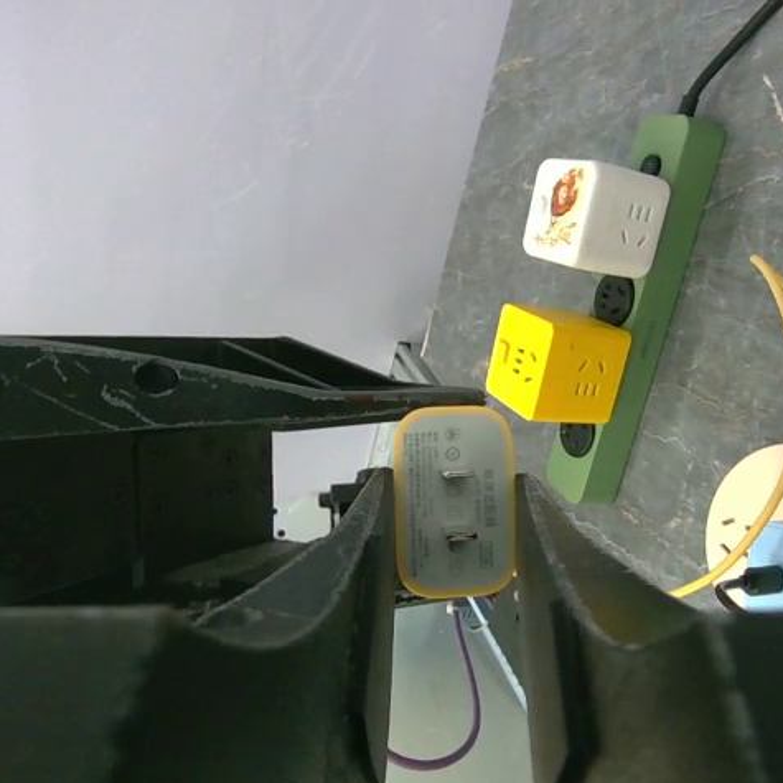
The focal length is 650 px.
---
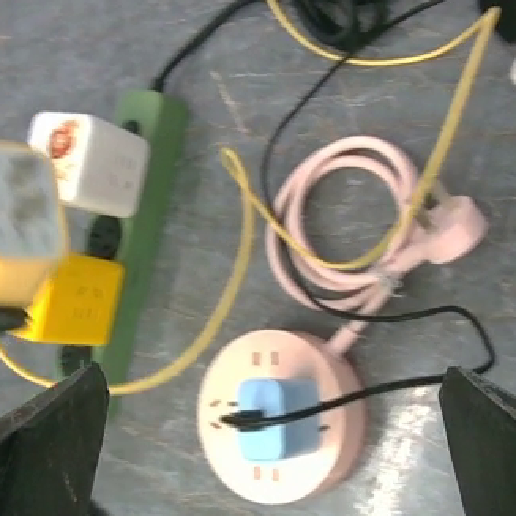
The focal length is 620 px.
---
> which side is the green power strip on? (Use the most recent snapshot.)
left
